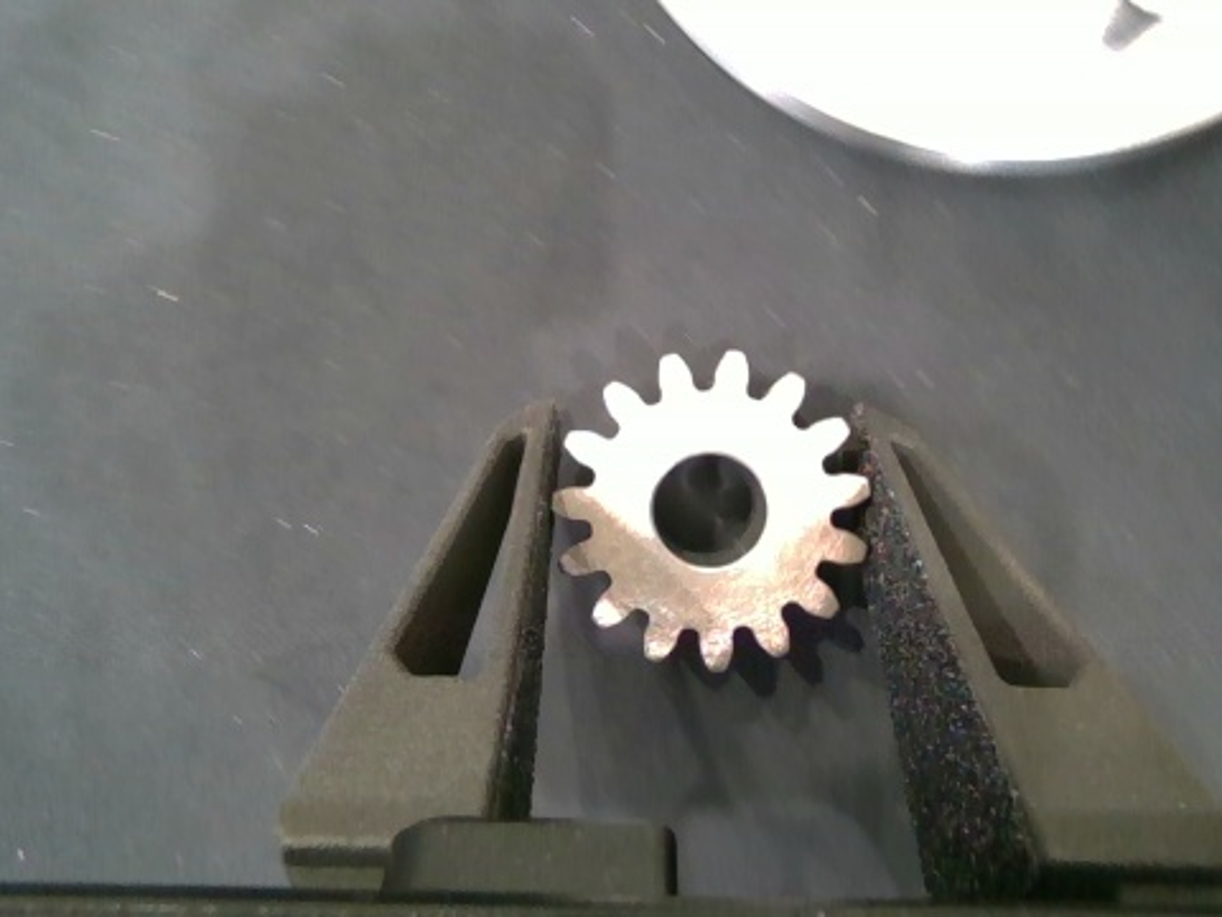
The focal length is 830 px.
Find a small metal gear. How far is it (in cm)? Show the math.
Position in the image: (709, 569)
Opposite edges: (711, 388), (711, 668)
Span in pixels = 668 - 388 = 280 px
Actual span ~ 3.9 cm
Distance from the camera = focal length * actual span / span in pixels = 830 * 3.9 / 280 = 11.6 cm
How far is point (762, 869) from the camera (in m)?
0.134
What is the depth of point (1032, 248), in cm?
13.4
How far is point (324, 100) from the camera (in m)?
0.136
